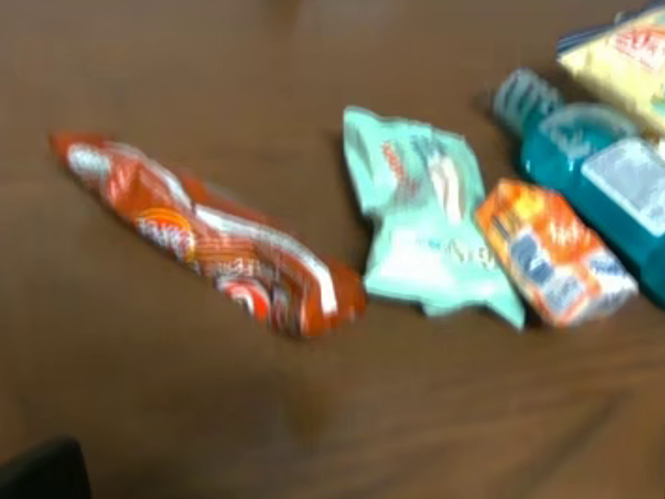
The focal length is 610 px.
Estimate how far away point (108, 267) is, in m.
0.271
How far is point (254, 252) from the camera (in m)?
0.259
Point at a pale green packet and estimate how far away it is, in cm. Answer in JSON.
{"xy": [414, 166], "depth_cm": 30.8}
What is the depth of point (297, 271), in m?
0.249
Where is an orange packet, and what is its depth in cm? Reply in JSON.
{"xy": [572, 280], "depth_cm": 27.7}
